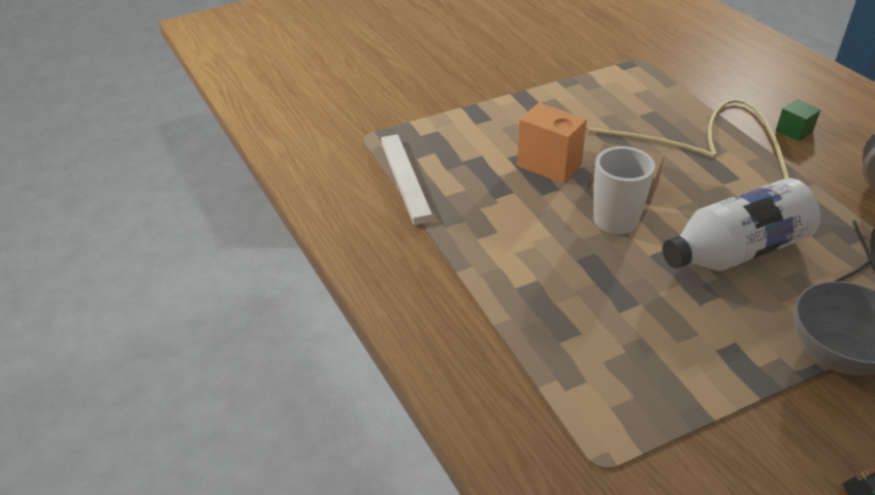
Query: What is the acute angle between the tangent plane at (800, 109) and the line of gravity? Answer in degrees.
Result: 89
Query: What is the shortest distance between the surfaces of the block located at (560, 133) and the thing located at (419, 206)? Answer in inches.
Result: 4.9
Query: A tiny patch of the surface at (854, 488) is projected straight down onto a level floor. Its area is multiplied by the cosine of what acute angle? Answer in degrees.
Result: 41
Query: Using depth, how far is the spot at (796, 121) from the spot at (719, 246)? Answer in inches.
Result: 11.9
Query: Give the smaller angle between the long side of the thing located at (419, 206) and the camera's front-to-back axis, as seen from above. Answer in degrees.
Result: 14
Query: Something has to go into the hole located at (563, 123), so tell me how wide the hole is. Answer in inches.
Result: 0.9
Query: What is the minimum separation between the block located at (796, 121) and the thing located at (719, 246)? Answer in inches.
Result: 6.5
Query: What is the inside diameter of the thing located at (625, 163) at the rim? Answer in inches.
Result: 2.1
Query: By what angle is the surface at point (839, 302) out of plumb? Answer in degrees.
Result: 27
